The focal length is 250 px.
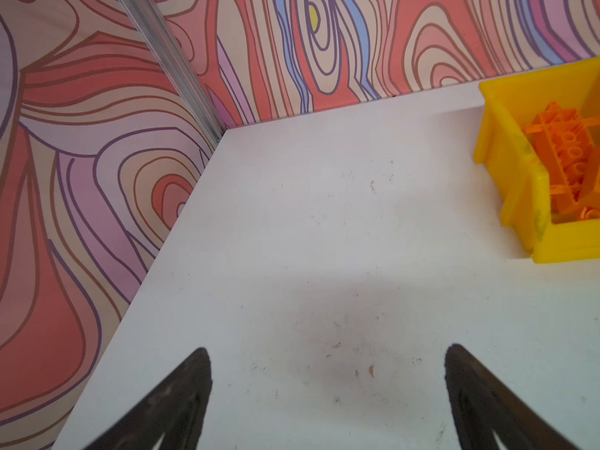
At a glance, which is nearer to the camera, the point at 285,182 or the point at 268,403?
the point at 268,403

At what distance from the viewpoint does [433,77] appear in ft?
1.404

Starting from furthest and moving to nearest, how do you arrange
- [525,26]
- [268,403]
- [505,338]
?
1. [525,26]
2. [268,403]
3. [505,338]

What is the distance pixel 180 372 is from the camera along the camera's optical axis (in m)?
0.087

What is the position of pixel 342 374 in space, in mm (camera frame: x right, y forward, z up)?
(37, 213, -119)

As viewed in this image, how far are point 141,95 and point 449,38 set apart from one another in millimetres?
517

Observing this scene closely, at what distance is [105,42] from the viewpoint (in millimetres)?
402

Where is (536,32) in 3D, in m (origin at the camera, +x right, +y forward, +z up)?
(0.368, 0.353, 0.280)

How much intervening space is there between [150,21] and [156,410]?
0.578m

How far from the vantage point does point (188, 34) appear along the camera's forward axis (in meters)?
0.476

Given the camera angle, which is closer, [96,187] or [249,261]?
[249,261]

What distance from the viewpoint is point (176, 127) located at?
1.681 ft

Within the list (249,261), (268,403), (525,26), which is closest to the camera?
(268,403)

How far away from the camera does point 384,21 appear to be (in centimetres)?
39.1

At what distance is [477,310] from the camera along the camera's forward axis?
202 millimetres

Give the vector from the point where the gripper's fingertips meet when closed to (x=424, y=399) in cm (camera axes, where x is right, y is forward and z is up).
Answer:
(8.5, 8.9, -7.4)

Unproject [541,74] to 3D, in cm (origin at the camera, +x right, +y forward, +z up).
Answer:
(24.7, 23.2, 14.4)

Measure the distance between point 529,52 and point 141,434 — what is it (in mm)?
601

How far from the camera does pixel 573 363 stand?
0.532 ft

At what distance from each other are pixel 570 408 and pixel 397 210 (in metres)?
0.199

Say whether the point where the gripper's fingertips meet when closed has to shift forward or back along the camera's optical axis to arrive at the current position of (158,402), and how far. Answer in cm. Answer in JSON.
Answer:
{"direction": "back", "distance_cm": 1.8}

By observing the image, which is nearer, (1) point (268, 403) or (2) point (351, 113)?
(1) point (268, 403)

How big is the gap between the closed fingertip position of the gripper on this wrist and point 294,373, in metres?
0.153

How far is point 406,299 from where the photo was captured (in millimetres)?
228

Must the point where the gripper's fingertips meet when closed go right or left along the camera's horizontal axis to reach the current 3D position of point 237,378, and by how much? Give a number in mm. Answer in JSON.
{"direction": "left", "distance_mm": 65}

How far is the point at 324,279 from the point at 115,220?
0.329m

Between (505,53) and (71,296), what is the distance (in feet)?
2.340
